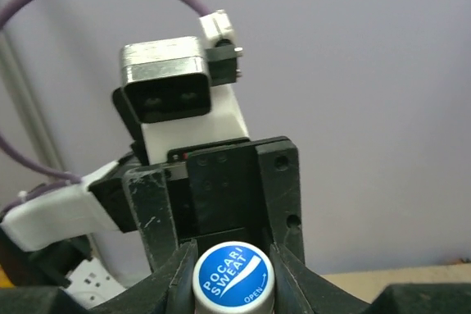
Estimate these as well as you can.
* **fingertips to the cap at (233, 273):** 1.9 centimeters
